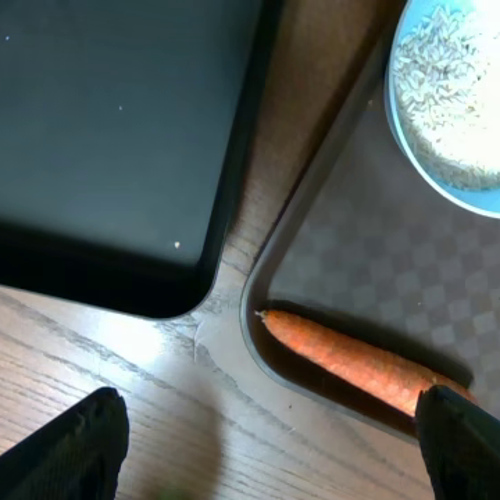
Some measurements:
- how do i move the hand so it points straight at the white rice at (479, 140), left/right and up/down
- 0.101 m to the right; 0.025 m up
